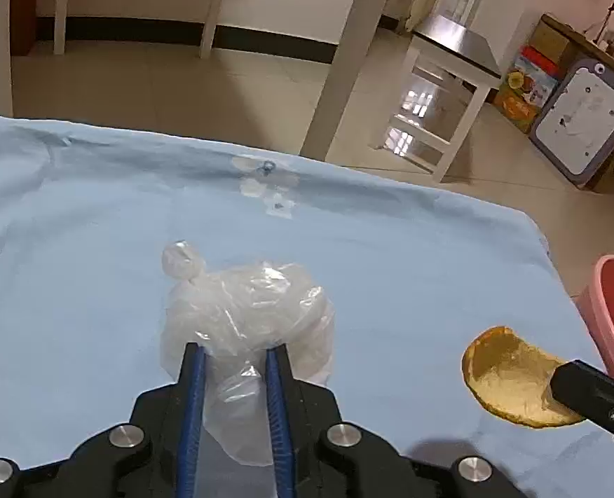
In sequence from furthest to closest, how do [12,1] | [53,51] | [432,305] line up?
[53,51], [12,1], [432,305]

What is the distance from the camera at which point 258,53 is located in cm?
181.3

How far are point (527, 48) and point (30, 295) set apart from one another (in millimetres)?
2944

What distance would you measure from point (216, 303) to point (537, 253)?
1.118ft

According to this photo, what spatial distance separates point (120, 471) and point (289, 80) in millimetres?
1794

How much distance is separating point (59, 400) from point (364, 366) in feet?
0.516

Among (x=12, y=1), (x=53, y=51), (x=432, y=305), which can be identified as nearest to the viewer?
(x=432, y=305)

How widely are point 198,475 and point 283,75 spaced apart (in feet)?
5.785

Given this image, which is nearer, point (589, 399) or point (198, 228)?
point (589, 399)

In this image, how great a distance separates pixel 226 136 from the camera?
4.132 ft

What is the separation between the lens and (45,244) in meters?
0.211

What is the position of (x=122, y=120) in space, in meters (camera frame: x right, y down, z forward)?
(-0.539, -0.387, 1.155)

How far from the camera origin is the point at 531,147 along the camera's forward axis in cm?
227.9

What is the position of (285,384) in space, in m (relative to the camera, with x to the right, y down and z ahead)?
(-0.004, 0.031, 0.095)

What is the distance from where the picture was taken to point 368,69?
2.119 metres

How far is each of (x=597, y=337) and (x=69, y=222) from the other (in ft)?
1.336

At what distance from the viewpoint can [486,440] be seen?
0.219m

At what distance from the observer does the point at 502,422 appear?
230 mm

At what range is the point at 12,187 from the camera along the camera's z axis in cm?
22.3

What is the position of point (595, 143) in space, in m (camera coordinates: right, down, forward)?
(1.676, -0.575, 2.003)

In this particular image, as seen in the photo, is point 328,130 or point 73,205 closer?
point 73,205

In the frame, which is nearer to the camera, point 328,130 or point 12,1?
point 328,130

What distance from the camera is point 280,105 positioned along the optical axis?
1.509 m
